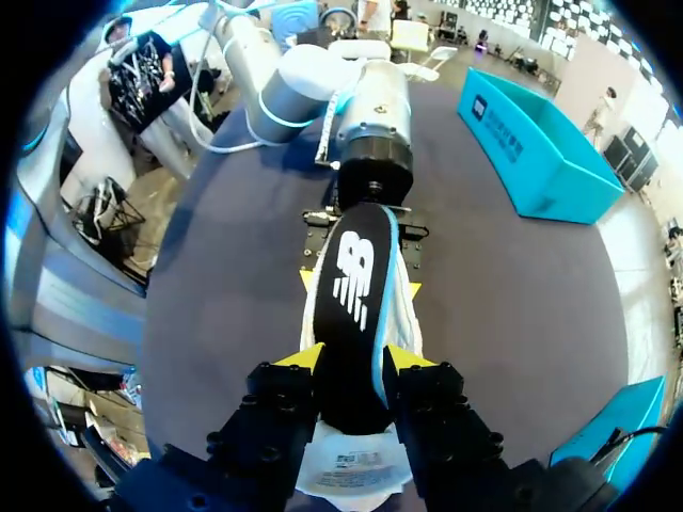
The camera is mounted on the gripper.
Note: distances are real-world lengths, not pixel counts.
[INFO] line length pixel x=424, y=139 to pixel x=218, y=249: 42.4 centimeters
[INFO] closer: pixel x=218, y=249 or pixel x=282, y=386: pixel x=282, y=386
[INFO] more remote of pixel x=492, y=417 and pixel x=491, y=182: pixel x=491, y=182
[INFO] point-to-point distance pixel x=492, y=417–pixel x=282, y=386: 26.3 centimeters
